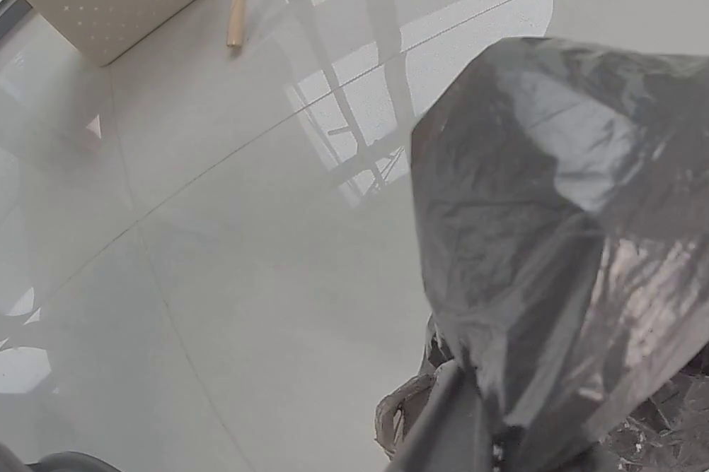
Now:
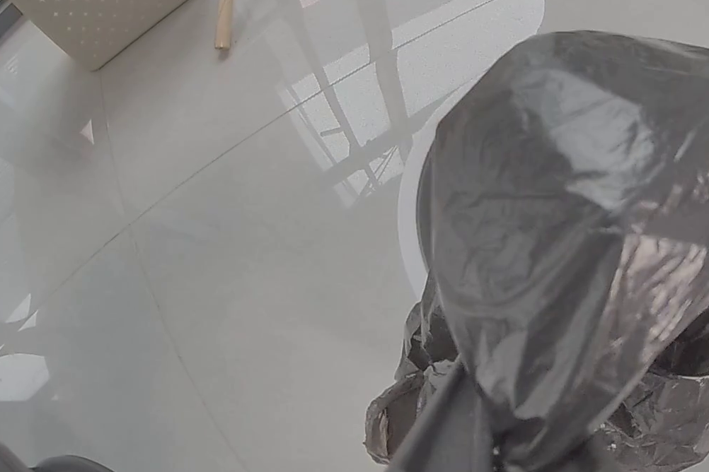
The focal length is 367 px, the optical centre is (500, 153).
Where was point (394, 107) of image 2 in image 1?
[401, 107]
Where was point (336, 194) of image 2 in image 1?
[342, 194]
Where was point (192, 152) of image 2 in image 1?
[201, 149]
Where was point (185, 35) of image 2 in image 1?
[196, 32]
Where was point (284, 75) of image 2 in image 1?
[295, 74]
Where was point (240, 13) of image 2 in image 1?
[251, 11]
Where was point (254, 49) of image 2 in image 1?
[265, 47]
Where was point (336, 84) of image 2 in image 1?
[346, 85]
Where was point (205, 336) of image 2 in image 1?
[211, 334]
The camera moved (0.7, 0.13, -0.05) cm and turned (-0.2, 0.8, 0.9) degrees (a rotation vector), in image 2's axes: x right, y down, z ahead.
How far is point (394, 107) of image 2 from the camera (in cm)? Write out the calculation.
In image 1: (401, 107)
Lens distortion: small
Without the rotation = (401, 107) rotated by (0.2, -0.8, -0.9) degrees = (395, 107)
Disparity in x = 395 - 394 = 1 px, too small to triangulate
Depth by eye ≈ 51.5 cm
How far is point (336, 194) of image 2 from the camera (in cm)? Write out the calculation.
In image 1: (342, 194)
Lens distortion: too large to triangulate
Depth by eye ≈ 45.2 cm
